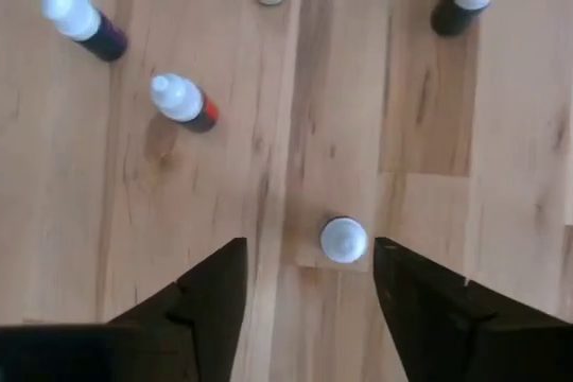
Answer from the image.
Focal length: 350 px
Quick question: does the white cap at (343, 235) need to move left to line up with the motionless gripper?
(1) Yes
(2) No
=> (1) Yes
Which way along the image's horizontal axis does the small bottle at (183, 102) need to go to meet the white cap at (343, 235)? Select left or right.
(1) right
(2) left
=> (1) right
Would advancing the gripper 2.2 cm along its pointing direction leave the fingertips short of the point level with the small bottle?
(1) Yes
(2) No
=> (1) Yes
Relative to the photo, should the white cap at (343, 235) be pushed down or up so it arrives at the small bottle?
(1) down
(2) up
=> (2) up
